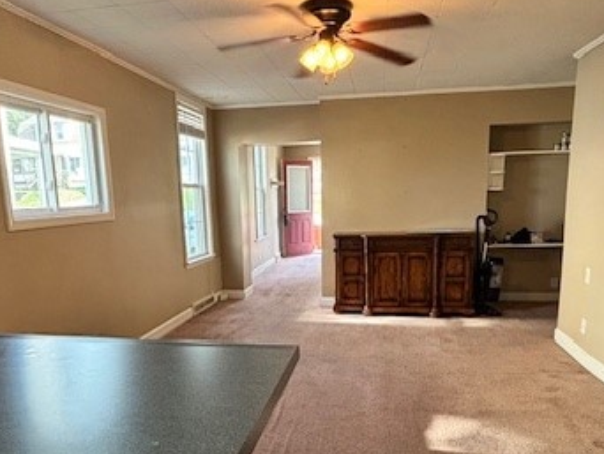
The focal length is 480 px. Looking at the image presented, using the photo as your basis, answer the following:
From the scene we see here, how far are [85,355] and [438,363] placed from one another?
10.1ft

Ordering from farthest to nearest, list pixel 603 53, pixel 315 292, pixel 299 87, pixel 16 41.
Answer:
1. pixel 315 292
2. pixel 299 87
3. pixel 603 53
4. pixel 16 41

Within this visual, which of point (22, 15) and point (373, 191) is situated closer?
point (22, 15)

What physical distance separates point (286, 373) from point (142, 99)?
152 inches

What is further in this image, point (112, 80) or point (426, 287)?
point (426, 287)

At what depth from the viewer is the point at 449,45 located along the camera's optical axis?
3.79 m

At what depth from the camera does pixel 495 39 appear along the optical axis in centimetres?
371

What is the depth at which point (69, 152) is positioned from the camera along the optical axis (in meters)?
3.53

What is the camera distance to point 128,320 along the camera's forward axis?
3.93m

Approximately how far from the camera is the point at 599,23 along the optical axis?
11.1 ft

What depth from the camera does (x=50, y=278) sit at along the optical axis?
300 cm

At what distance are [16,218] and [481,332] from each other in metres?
3.94

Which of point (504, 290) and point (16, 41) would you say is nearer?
point (16, 41)

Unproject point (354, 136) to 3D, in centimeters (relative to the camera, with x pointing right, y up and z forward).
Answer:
(58, 100, 566)

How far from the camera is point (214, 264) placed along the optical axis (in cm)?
604

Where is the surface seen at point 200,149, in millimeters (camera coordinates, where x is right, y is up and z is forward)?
(-1251, 918, 5908)

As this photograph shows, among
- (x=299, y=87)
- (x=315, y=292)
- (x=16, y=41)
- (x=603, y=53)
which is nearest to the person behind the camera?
(x=16, y=41)

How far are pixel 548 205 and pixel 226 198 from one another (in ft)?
12.7

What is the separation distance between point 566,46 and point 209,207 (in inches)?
156

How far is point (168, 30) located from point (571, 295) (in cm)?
370

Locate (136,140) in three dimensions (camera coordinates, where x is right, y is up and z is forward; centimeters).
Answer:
(-146, 74, 425)

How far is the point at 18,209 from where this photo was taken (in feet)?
9.58

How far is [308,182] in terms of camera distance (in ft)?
32.8
